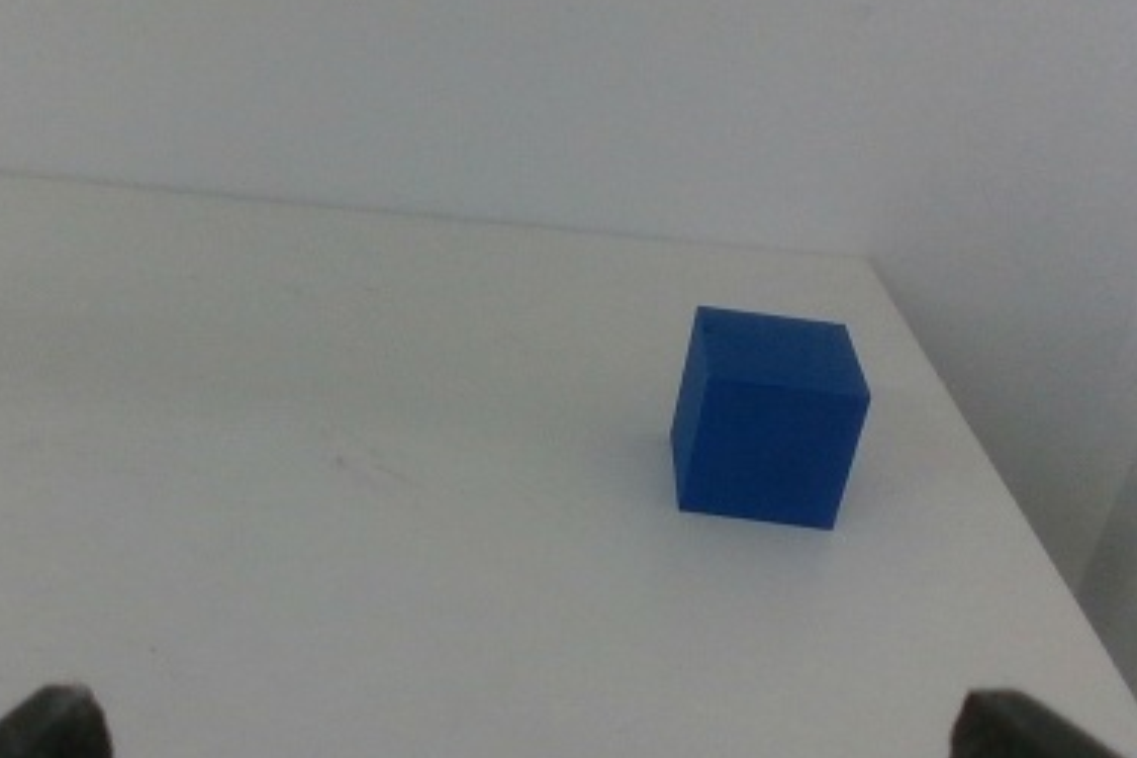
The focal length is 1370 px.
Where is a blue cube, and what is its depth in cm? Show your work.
Pixel: (768, 413)
Edges: (757, 518), (782, 317)
Size in the image = √((782 − 757)² + (518 − 317)²) = 203 px
Actual size ≈ 6.9 cm
Depth = focal length × actual size ÷ size in the image = 1370 × 6.9 ÷ 203 = 46.6 cm
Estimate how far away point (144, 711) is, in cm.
34.5
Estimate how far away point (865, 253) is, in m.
0.67
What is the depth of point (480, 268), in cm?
60.6
